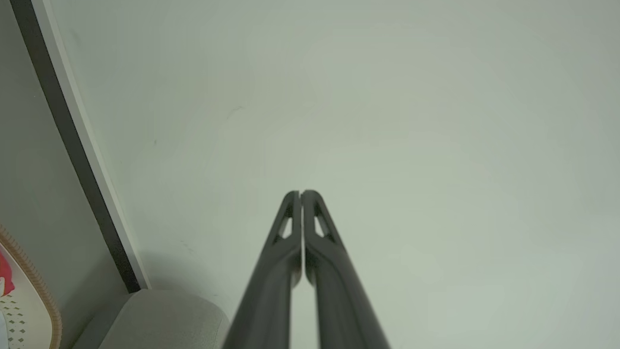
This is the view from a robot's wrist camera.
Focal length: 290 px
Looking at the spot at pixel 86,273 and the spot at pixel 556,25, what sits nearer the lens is the spot at pixel 556,25.
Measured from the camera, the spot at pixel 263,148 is 24 inches away.
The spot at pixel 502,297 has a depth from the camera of 33 inches.
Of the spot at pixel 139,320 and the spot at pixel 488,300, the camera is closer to the spot at pixel 139,320.
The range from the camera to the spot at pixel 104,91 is 21 inches.
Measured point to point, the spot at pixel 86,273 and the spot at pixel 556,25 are 42 inches apart.
